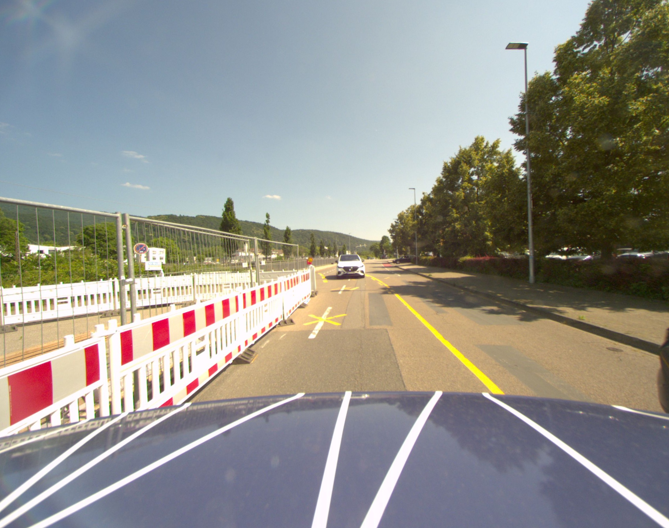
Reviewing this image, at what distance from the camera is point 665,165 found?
23.8ft

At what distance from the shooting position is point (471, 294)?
34.4 ft

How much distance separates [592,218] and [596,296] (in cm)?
248

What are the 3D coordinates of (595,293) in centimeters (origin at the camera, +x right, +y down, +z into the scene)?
(855, 97, 827)

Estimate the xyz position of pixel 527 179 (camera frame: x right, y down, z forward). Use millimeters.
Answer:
(8528, -3724, 11181)

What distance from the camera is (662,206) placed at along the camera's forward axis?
707 centimetres

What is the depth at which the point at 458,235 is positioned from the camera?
20.1 m

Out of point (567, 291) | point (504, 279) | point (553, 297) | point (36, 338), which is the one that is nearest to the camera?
point (36, 338)

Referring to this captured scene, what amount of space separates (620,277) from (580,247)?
348 centimetres

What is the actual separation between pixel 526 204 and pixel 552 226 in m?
1.36

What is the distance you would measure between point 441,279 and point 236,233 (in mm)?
14649

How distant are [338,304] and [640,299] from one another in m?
8.55

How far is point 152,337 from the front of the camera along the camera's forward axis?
253 centimetres

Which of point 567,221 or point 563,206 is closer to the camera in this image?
point 567,221

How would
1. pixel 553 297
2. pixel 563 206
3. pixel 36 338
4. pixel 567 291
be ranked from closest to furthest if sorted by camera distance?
pixel 36 338, pixel 553 297, pixel 567 291, pixel 563 206

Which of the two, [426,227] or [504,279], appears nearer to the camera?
[504,279]

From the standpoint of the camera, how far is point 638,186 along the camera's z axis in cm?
825

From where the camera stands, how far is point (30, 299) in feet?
25.1

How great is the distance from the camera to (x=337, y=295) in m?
11.2

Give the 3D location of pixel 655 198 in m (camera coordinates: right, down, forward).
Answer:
(9.30, -1.90, 7.17)

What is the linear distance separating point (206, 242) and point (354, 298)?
6833mm

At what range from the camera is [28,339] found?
6842mm

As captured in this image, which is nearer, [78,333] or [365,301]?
[78,333]
